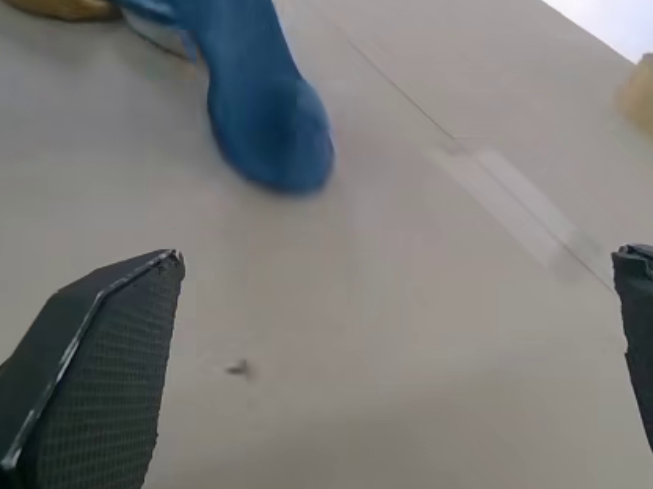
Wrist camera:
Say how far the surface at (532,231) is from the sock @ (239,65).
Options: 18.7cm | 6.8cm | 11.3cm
18.7cm

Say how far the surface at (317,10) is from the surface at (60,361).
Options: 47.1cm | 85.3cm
47.1cm

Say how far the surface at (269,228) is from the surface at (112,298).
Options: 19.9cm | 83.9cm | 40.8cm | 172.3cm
19.9cm

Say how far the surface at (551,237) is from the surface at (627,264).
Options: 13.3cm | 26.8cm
26.8cm

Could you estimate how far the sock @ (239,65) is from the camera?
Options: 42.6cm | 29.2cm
29.2cm

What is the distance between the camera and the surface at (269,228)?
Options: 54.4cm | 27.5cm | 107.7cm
27.5cm

